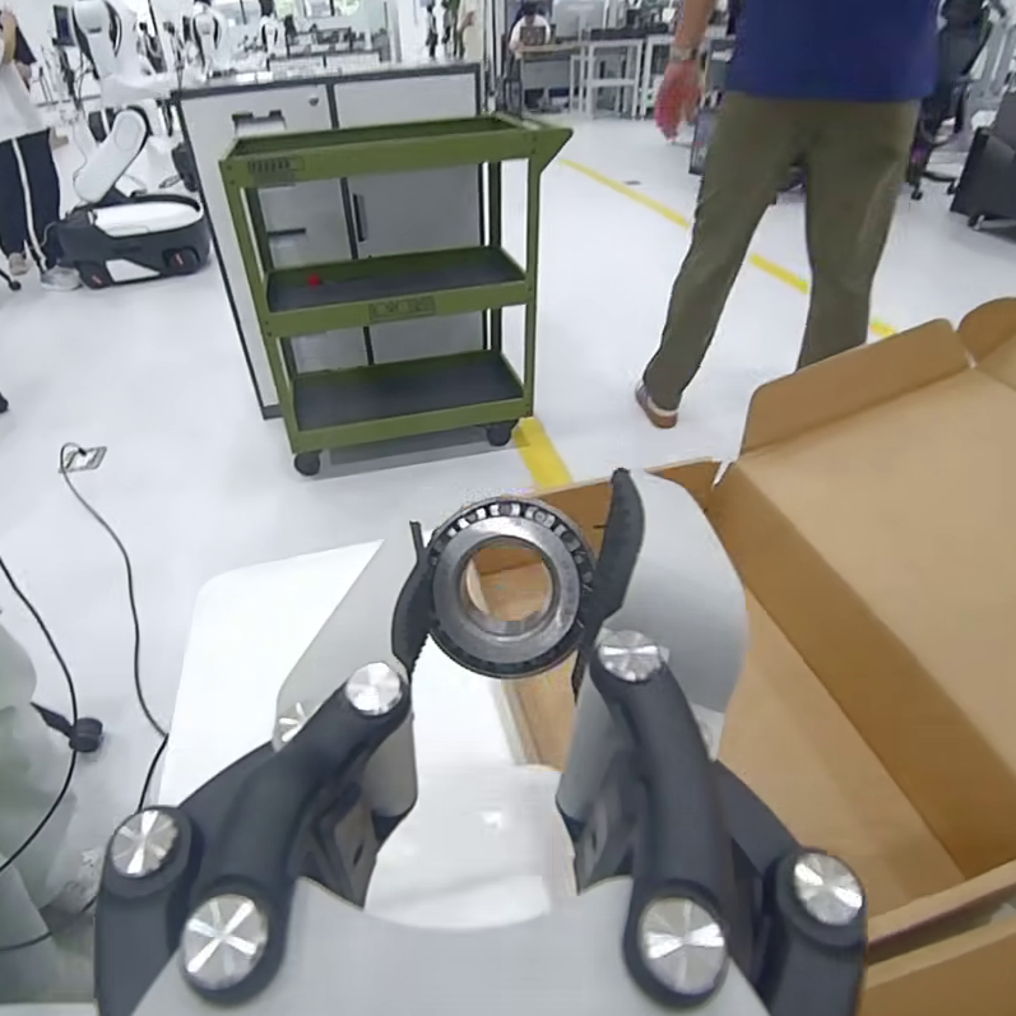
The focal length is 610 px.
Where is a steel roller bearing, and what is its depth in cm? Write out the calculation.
Location: (504, 649)
Opposite edges: (511, 499), (511, 677)
Size in the image = 677 - 499 = 178 px
Actual size ≈ 3.5 cm
Distance from the camera = focal length * actual size / size in the image = 610 * 3.5 / 178 = 12.0 cm
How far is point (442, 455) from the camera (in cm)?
166.5
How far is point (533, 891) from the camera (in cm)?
31.5
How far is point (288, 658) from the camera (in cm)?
44.9
